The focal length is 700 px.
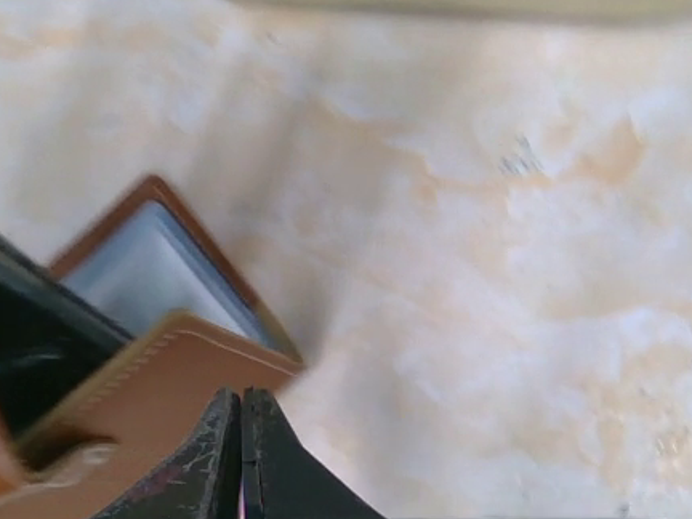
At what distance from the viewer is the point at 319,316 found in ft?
0.72

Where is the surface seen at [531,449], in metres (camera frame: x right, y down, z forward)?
(0.052, 0.054, 0.202)

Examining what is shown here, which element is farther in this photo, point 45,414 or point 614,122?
point 614,122

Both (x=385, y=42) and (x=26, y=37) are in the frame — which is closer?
(x=385, y=42)

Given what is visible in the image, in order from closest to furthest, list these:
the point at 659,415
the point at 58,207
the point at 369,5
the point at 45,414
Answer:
the point at 45,414 < the point at 659,415 < the point at 369,5 < the point at 58,207

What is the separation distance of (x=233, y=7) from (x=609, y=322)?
0.16 m

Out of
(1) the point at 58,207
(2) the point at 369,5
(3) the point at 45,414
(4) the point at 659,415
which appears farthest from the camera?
(1) the point at 58,207

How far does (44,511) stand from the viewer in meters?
0.15

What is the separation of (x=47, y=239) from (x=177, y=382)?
4.42 inches

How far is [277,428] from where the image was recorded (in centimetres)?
11.5

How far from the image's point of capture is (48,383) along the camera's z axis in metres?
0.16

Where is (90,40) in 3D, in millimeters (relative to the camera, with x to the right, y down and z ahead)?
(-94, -80, 248)

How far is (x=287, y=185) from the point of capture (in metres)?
0.23

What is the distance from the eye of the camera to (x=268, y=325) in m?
0.22

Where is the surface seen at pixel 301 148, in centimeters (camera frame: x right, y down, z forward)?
(-1.5, -3.6, 22.7)

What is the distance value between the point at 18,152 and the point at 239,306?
0.359 feet

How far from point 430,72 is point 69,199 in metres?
0.13

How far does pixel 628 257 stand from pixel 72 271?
170 mm

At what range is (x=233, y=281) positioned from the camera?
22.4 centimetres

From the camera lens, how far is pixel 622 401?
19.9cm

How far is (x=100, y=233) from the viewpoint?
0.22m

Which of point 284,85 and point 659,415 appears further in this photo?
point 284,85

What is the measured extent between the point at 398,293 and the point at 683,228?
0.08 m
